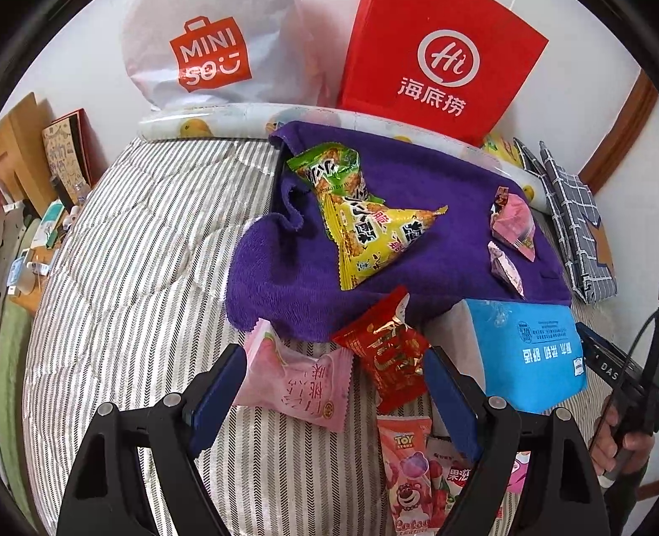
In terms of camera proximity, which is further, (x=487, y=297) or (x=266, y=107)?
(x=266, y=107)

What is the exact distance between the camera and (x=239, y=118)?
0.802 ft

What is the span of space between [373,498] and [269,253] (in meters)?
0.17

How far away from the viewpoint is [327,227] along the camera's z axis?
202 millimetres

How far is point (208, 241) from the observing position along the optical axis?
197mm

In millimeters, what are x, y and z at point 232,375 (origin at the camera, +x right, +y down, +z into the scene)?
(-39, 43, 91)

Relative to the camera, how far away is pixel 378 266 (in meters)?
0.18

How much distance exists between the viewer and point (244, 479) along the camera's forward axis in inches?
4.35

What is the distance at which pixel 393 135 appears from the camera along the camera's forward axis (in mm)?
271

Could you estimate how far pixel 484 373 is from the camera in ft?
0.38

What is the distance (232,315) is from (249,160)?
0.18 meters

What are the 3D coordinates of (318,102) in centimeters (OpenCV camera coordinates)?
(-1.7, -23.1, 30.6)

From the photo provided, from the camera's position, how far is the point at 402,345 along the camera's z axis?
5.47 inches

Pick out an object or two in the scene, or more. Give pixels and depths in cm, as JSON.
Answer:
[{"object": "pink packet", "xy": [296, 380], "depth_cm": 13.1}]

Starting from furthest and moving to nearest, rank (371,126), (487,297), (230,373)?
(371,126) → (487,297) → (230,373)

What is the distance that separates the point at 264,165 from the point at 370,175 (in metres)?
0.12

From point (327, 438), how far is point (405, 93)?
379 mm

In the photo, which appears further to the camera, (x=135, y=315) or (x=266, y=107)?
(x=266, y=107)
